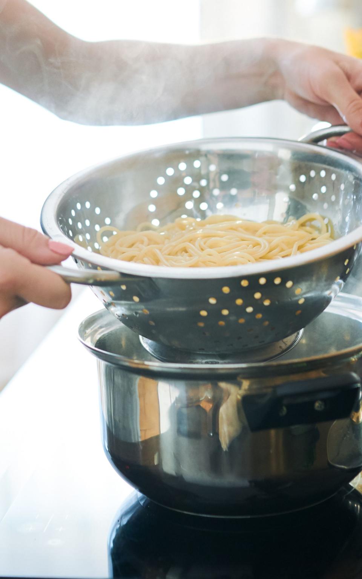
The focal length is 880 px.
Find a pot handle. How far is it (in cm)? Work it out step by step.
Location: (303, 402)
Edge pixels: (245, 414), (359, 390)
Size in pixels = √((359 - 245)² + (414 - 390)²) = 116 px
Actual size ≈ 8.3 cm
Distance = focal length · actual size / size in pixels = 880 · 8.3 / 116 = 63.0 cm
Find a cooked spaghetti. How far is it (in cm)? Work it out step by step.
Location: (213, 241)
Edge pixels: (101, 246), (330, 236)
Size in pixels = √((330 - 101)² + (246 - 236)²) = 229 px
Actual size ≈ 20.6 cm
Distance = focal length · actual size / size in pixels = 880 · 20.6 / 229 = 79.2 cm
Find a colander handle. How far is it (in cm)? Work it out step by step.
Location: (87, 276)
Edge pixels: (47, 268), (126, 280)
Size in pixels = √((126 - 47)² + (280 - 268)²) = 80 px
Actual size ≈ 5.5 cm
Distance = focal length · actual size / size in pixels = 880 · 5.5 / 80 = 60.5 cm
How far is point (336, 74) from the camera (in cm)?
86.2
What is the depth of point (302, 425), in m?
0.636
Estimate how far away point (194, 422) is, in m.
0.641
